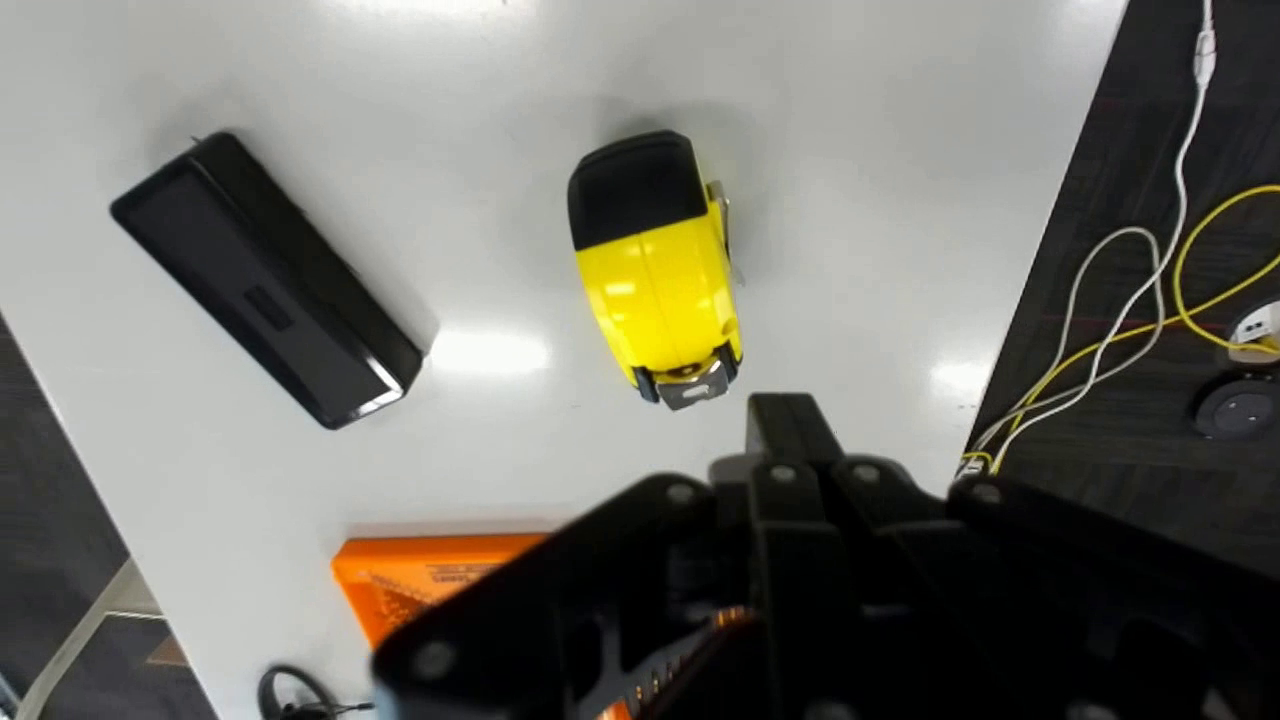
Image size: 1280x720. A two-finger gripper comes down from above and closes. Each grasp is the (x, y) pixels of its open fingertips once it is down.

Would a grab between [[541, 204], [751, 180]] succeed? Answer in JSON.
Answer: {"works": true}

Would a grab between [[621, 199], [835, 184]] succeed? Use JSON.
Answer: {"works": false, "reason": "finger_hits_object"}

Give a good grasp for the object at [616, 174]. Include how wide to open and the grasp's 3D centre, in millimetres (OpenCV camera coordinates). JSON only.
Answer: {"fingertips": [[570, 292], [760, 241]], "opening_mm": 67, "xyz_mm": [6, -32, 248]}

